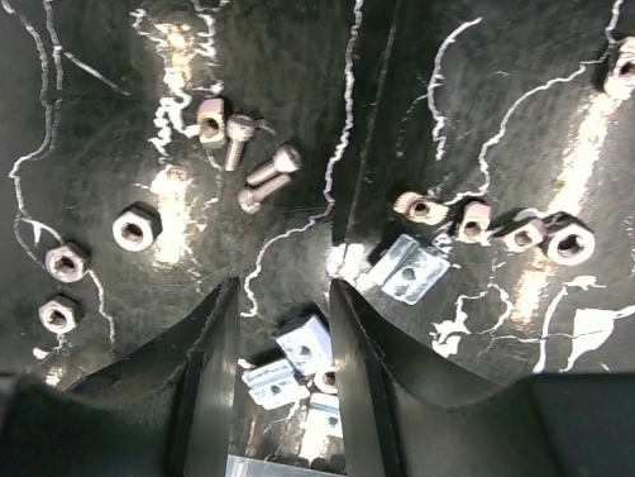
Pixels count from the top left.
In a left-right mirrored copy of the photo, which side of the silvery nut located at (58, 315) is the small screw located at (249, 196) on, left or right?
left
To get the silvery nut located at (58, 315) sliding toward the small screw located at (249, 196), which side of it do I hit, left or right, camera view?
left
